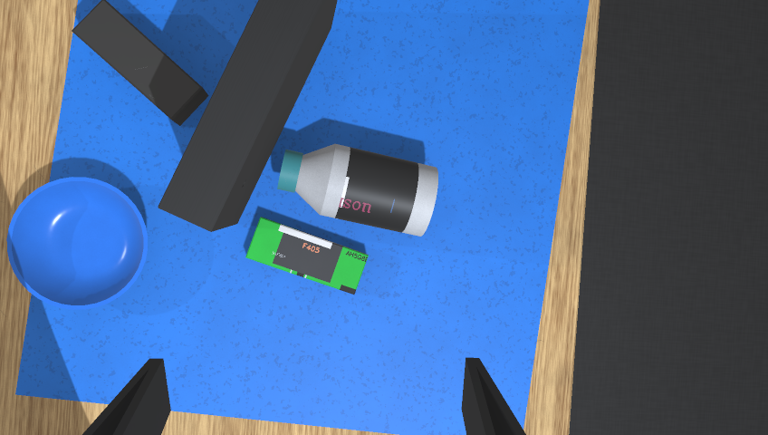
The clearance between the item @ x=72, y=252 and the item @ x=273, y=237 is 0.07 m.
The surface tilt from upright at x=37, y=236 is 47°.
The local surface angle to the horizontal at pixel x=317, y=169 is 34°.
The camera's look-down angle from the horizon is 82°.
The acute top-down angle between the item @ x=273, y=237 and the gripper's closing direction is 20°.
